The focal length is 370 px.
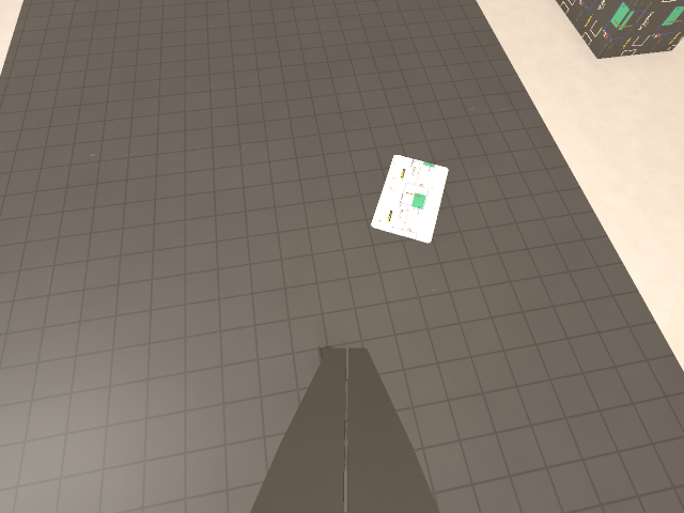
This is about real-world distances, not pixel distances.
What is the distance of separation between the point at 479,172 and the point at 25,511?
42.7cm

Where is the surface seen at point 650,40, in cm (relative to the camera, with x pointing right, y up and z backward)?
(116.1, 81.5, -138.3)

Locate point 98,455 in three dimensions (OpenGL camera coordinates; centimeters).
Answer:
(-16.2, -13.2, -24.4)

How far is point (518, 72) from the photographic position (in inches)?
54.37

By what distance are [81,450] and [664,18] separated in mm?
1958

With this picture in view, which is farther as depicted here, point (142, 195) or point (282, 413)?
point (142, 195)

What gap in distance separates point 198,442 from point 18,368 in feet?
0.479

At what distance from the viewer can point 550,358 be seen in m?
0.278

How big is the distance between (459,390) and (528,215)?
0.172 m

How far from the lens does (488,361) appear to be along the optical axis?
27.6cm

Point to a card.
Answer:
(410, 199)

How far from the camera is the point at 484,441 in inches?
9.95

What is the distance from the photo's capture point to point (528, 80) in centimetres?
136.2

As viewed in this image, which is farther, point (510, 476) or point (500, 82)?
point (500, 82)

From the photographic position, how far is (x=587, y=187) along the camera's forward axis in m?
1.156

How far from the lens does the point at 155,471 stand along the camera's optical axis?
24.1 centimetres

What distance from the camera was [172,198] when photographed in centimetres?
33.3

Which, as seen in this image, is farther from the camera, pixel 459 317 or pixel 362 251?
pixel 362 251
